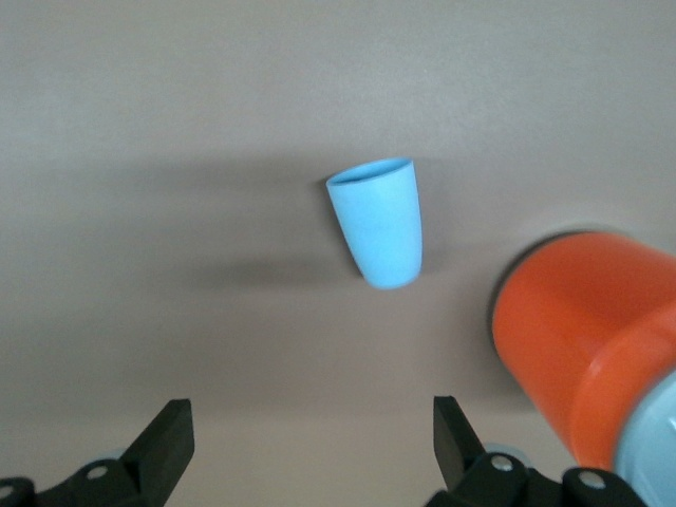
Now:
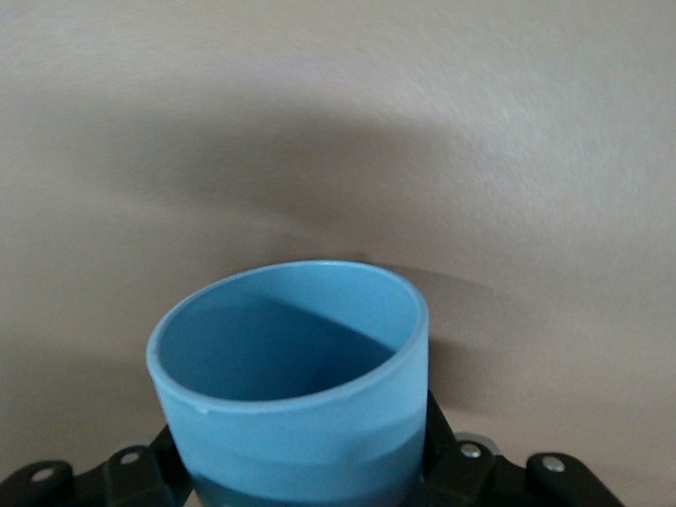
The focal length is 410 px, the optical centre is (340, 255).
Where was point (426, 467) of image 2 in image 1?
on the gripper
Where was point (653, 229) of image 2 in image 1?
[474, 143]
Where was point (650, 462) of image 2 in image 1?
[510, 233]
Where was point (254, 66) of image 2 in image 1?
[314, 131]
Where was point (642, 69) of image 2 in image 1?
[448, 92]
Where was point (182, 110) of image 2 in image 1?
[291, 155]
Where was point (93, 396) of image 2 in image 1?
[279, 287]
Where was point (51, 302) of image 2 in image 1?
[253, 250]
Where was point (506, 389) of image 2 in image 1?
[445, 222]
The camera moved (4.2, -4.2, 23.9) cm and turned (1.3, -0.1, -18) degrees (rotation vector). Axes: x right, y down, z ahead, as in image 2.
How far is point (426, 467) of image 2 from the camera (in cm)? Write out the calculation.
In image 1: it moves with the camera, so can't triangulate
Depth ≈ 12.2 cm
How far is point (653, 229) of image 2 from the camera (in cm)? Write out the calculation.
In image 1: (474, 143)
Lens distortion: small
Without the rotation = (474, 143) rotated by (-1.3, 0.1, 18) degrees = (501, 199)
Parallax in x = 501 − 653 = -152 px
Pixels from centre = 501 − 340 = 161 px
Depth = (focal length × move right − pixels from centre × move ahead) / parallax = (410 × 4.2 − 161 × 23.9) / (-152) = (1722 − 3847.9) / (-152) = -2125.9 / (-152) = 14.0 cm
